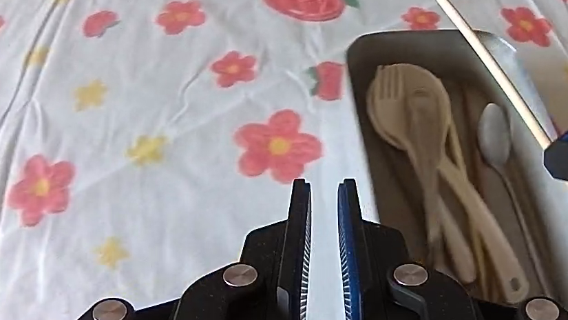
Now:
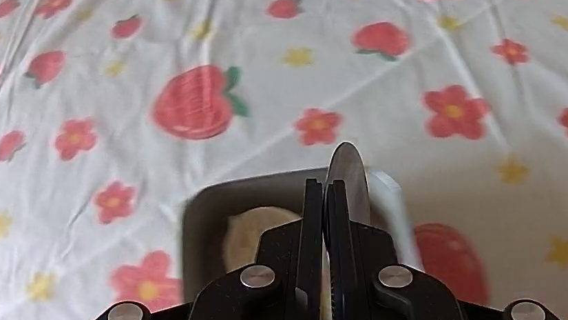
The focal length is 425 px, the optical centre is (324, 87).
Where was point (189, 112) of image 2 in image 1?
[302, 0]
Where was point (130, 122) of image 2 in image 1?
[242, 5]
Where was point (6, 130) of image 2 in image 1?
[93, 11]
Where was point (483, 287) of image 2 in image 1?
hidden
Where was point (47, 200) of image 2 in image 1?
[152, 68]
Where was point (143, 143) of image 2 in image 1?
[259, 21]
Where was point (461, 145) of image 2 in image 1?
[535, 49]
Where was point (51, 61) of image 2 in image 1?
out of view
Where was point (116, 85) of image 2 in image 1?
out of view
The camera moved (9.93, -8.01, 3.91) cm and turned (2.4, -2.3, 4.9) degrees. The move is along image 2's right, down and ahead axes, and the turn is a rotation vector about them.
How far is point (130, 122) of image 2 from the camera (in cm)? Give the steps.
Match in image 1: (242, 5)
Lens distortion: too large to triangulate
Depth ≈ 32.7 cm
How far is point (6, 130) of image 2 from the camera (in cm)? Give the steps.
Match in image 1: (93, 11)
Lens distortion: too large to triangulate
Depth ≈ 32.1 cm
